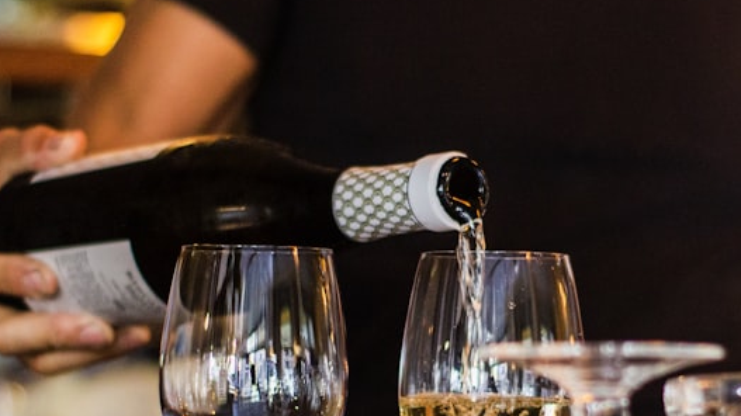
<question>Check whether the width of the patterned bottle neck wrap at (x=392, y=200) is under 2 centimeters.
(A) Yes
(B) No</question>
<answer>(B)</answer>
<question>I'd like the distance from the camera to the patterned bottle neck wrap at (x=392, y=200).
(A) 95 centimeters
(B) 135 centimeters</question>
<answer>(B)</answer>
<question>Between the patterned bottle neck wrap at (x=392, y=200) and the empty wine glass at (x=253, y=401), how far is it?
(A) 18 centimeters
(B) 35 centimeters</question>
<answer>(A)</answer>
